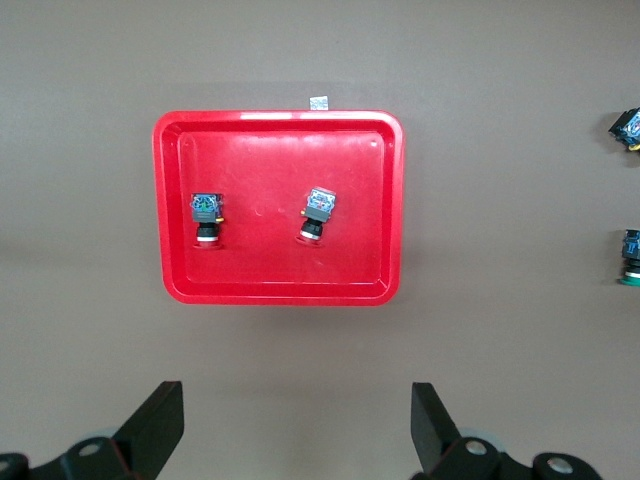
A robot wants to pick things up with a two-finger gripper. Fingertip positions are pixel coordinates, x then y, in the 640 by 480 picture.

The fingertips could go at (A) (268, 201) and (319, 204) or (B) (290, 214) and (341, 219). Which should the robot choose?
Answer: B

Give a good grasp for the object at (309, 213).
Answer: [[295, 208], [332, 225]]

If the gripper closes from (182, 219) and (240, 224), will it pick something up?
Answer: Yes

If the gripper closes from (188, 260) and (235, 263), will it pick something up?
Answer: No

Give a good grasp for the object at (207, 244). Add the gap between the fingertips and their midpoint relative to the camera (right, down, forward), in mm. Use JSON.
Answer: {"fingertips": [[191, 222], [232, 220]], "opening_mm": 59, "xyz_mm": [-156, -32, 545]}

